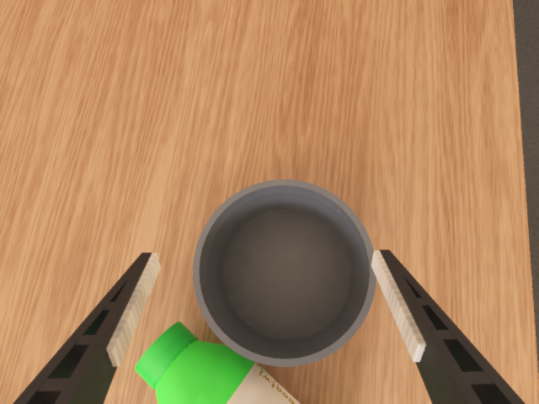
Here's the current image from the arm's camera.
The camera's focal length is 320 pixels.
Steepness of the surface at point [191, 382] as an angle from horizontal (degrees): 35
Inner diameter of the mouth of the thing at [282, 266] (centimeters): 8
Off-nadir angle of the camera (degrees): 15
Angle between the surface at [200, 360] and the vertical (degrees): 38
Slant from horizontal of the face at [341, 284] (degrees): 0
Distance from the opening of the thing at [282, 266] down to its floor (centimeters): 5
